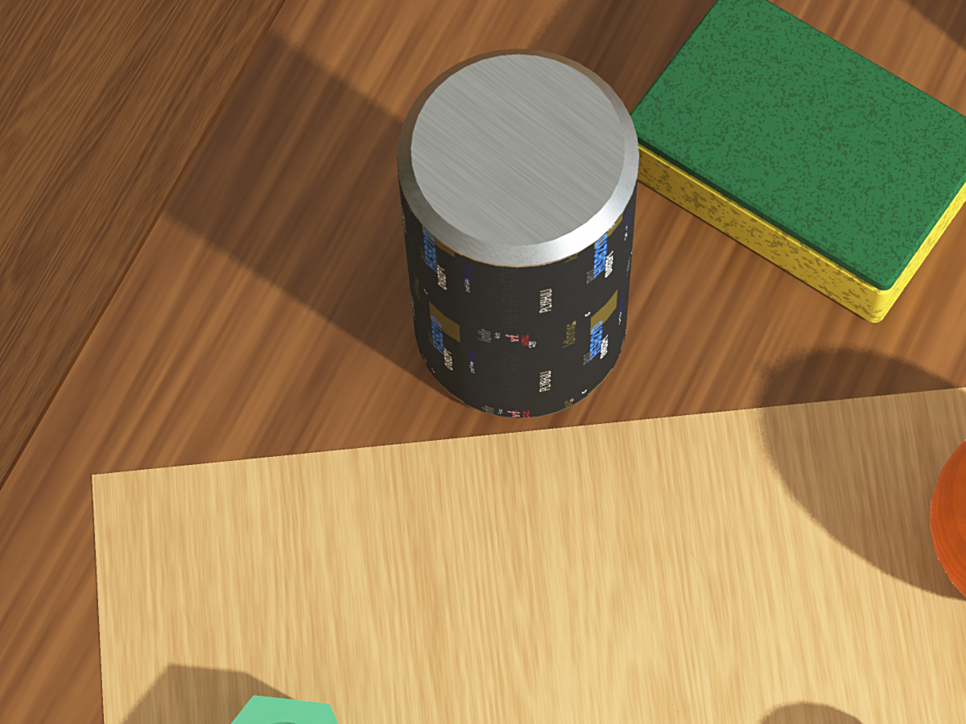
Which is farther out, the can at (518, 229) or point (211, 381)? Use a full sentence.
Ranking the can at (518, 229) and point (211, 381) by depth, the farther comes out as point (211, 381).
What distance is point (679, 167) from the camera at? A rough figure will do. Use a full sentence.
Judging by eye, point (679, 167) is 85 centimetres from the camera.
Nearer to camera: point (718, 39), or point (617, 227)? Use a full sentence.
Depth-wise, of point (718, 39) and point (617, 227), the nearer is point (617, 227).
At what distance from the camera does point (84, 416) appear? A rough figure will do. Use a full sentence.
From the lens, point (84, 416) is about 85 centimetres away.
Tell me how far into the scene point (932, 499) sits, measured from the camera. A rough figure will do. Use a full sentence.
The depth of point (932, 499) is 80 centimetres.
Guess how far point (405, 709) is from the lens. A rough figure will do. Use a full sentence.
Point (405, 709) has a depth from the camera of 81 centimetres.
